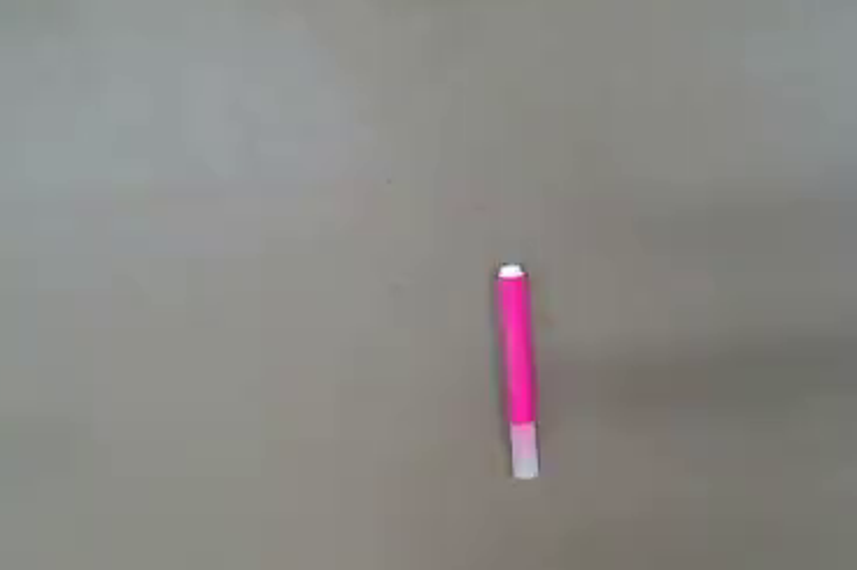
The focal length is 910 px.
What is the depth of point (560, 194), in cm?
54.2
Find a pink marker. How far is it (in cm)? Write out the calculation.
Pixel: (518, 340)
Opposite edges: (512, 265), (526, 477)
Size in the image = sqrt((526 - 512)**2 + (477 - 265)**2) = 212 px
True size ~ 13.3 cm
Depth = focal length * true size / size in the image = 910 * 13.3 / 212 = 57.1 cm
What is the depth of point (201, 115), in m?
0.536
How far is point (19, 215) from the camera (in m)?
0.549
